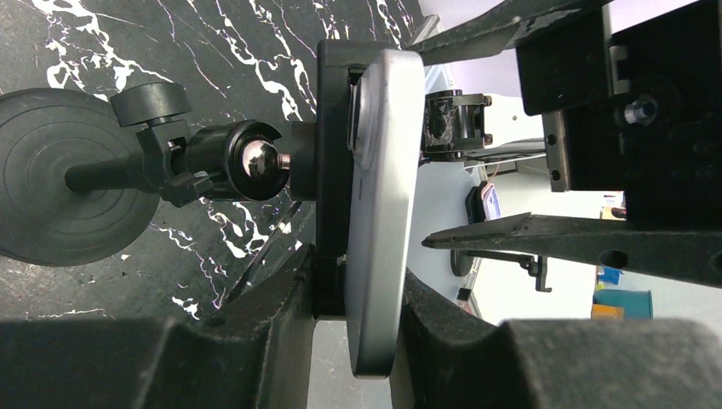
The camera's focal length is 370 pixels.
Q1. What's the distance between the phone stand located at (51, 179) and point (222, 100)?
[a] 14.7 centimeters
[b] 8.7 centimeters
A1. [a] 14.7 centimeters

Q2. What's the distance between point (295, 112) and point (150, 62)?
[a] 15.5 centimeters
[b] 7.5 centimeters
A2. [a] 15.5 centimeters

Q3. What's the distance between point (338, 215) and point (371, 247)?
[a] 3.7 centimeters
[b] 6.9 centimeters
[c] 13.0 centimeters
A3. [a] 3.7 centimeters

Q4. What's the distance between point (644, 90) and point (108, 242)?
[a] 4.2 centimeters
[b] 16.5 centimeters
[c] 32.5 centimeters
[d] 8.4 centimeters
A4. [c] 32.5 centimeters

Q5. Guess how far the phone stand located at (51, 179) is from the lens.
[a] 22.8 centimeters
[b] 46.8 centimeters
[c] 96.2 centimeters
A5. [a] 22.8 centimeters

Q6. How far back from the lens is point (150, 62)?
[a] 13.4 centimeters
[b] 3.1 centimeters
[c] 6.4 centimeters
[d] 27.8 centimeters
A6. [d] 27.8 centimeters

